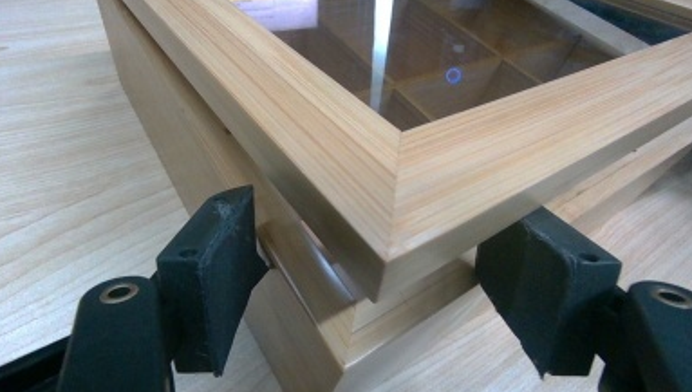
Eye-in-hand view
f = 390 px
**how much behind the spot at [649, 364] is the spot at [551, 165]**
0.021 m

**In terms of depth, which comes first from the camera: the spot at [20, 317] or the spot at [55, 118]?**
the spot at [20, 317]

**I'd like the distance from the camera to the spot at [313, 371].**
0.090 m

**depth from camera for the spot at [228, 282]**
0.077 m

